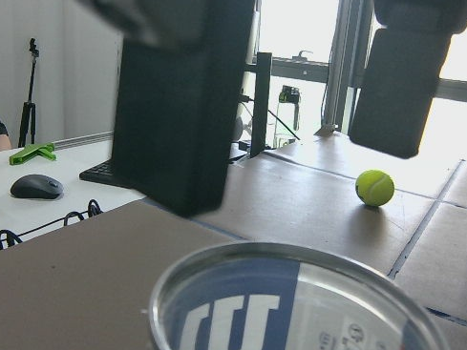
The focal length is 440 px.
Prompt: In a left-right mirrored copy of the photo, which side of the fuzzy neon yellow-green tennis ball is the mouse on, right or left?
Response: Right

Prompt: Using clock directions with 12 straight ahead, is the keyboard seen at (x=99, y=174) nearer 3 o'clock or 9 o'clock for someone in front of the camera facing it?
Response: 3 o'clock

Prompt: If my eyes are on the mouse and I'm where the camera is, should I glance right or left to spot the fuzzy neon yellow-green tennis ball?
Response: Right

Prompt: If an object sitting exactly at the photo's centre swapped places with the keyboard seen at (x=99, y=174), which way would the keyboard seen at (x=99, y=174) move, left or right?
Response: Right

